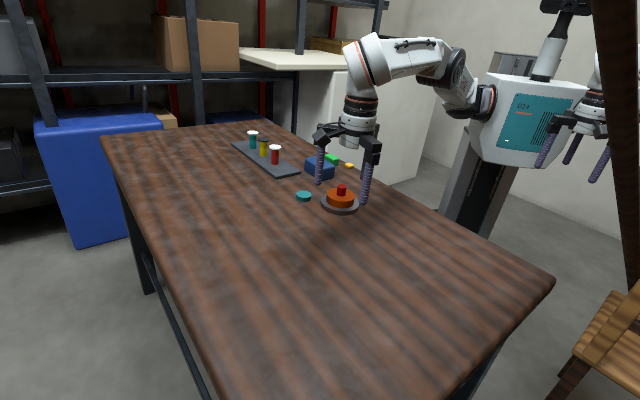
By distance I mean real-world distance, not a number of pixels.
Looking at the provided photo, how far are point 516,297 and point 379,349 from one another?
0.34 metres

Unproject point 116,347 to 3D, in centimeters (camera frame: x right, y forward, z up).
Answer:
(-83.2, 129.8, -60.3)

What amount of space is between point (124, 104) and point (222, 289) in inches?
75.80

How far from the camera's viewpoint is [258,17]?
93.70 inches

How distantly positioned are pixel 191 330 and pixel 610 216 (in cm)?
307.9

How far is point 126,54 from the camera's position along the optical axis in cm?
202.1

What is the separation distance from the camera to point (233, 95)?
2.57m

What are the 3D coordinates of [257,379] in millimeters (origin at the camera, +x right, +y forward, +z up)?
(-90, 457, -258)

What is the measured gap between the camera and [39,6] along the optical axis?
5.455 feet

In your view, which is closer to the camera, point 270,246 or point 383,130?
point 270,246

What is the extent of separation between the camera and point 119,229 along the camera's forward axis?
1.83 meters

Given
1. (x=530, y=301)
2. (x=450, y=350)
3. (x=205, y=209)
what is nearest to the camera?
(x=450, y=350)

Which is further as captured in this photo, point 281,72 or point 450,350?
point 281,72

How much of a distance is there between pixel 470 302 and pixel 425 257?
14.1cm

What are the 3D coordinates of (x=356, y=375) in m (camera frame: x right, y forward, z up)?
(0.055, 0.476, -0.263)

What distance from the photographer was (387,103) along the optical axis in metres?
2.33

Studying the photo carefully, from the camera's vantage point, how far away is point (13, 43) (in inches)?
52.74

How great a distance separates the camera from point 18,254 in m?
1.70

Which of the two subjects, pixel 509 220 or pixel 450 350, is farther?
pixel 509 220

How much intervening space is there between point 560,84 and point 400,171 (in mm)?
1768

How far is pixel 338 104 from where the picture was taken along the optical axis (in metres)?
2.05

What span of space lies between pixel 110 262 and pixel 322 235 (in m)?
1.49

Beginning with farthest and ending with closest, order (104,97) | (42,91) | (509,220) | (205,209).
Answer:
(509,220) > (104,97) > (42,91) > (205,209)
